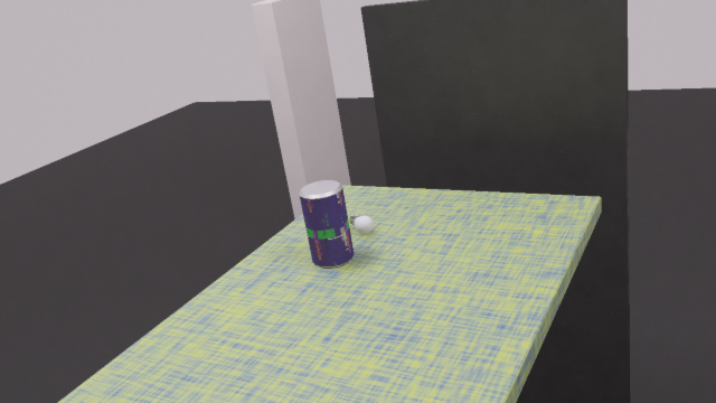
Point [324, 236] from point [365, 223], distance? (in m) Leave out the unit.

0.120

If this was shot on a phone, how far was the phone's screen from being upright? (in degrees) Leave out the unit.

21

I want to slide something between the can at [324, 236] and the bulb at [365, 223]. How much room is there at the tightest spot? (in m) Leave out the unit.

0.047

